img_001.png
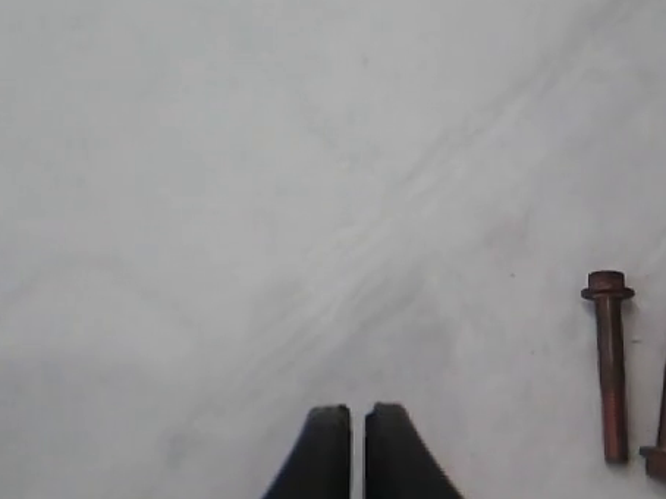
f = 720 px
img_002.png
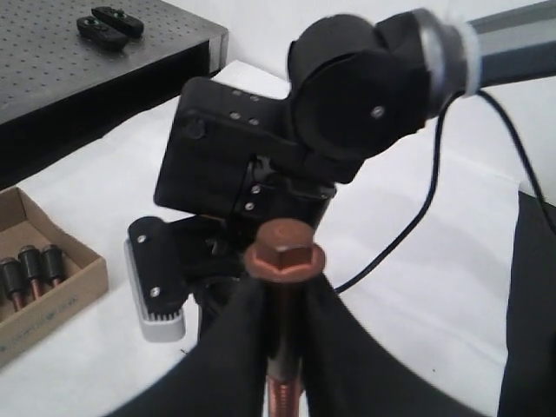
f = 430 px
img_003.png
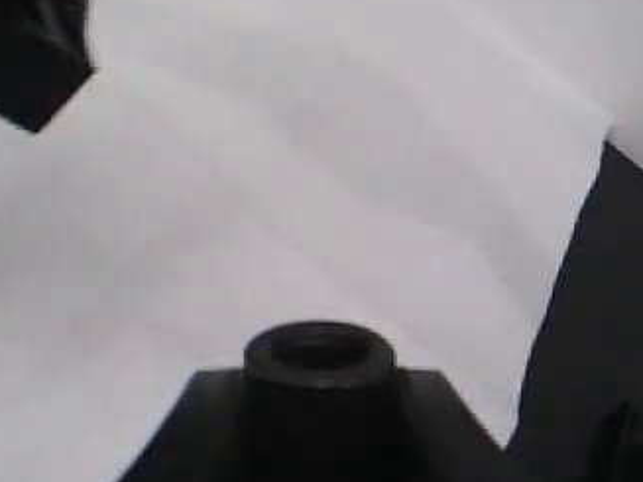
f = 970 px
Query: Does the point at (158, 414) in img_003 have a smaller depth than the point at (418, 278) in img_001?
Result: no
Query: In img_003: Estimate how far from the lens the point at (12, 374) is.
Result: 378 mm
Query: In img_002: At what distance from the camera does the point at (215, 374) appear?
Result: 70 mm
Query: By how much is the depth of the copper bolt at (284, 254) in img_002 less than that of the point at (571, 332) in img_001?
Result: 206 mm
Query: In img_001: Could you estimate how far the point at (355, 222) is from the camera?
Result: 355 mm
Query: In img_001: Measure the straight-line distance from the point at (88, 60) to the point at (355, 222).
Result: 224 mm
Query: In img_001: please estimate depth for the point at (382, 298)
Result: 335 mm
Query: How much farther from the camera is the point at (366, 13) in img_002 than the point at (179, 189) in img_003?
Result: 211 mm
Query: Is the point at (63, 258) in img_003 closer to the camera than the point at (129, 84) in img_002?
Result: yes
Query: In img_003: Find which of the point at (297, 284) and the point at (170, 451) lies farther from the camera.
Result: the point at (297, 284)
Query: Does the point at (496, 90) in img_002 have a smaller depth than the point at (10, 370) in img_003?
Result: no
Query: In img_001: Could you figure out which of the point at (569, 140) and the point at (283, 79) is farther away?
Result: the point at (283, 79)
